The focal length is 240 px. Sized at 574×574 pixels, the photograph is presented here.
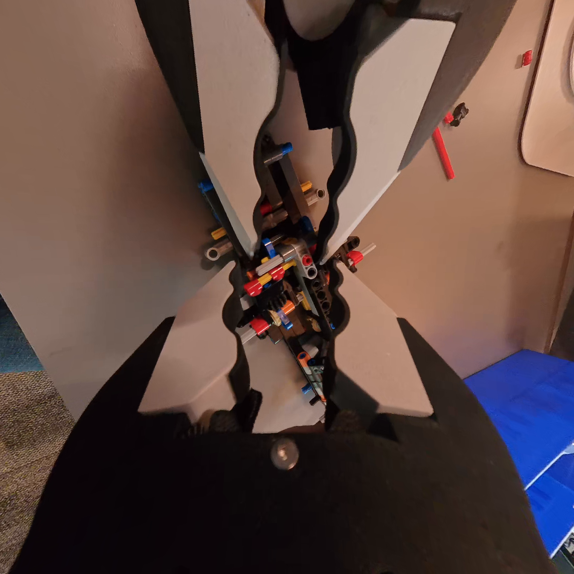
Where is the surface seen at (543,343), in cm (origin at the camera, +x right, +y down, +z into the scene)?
(42.2, 9.3, 39.6)

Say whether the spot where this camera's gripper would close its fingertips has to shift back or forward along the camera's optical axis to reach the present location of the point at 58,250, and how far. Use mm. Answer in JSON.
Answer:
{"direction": "back", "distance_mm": 36}

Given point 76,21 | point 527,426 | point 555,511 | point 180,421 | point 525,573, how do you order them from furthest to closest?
point 555,511, point 527,426, point 76,21, point 180,421, point 525,573

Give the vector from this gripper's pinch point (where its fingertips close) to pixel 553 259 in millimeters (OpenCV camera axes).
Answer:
(378, -24, 189)

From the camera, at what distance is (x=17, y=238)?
109mm

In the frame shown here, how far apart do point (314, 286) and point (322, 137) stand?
99 millimetres

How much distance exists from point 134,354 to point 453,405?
0.304 feet

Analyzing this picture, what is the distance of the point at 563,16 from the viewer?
0.224 metres

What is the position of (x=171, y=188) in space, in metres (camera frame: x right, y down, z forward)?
(-0.063, -0.053, 0.130)

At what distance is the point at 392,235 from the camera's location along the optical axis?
0.205 metres

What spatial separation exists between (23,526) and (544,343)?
5.042 ft

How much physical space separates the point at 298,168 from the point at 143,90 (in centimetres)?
8.9

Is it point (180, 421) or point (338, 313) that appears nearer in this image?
point (180, 421)

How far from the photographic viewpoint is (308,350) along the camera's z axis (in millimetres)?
176

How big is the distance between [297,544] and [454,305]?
29.3cm

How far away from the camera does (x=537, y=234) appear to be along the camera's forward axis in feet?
1.004

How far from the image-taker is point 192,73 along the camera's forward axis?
0.072 m

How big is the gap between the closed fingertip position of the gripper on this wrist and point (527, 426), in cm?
27.8

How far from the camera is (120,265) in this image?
0.129 metres

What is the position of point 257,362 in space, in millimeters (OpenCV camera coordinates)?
(-22, 56, 177)

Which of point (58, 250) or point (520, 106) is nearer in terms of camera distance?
point (58, 250)

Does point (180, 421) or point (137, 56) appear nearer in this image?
point (180, 421)

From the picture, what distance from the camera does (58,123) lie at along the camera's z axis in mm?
106

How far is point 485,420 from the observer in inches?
2.34

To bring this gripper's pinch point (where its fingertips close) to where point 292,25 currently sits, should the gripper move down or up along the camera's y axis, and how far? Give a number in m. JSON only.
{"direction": "up", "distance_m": 0.077}

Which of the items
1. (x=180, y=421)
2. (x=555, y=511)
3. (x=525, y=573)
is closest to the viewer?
(x=525, y=573)

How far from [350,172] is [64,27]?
134 mm
